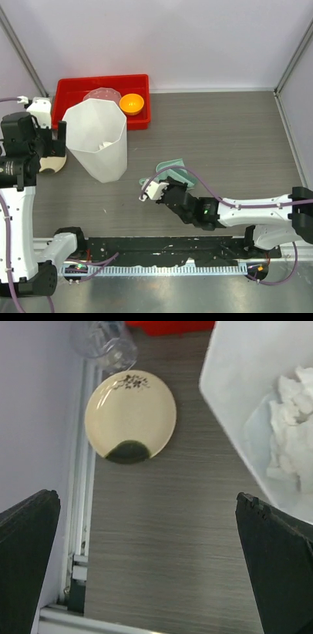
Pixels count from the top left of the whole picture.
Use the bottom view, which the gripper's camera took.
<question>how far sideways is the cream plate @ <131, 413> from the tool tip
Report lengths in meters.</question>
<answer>Left 0.032 m.</answer>
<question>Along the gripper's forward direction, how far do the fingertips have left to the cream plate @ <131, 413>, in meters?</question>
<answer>0.292 m.</answer>
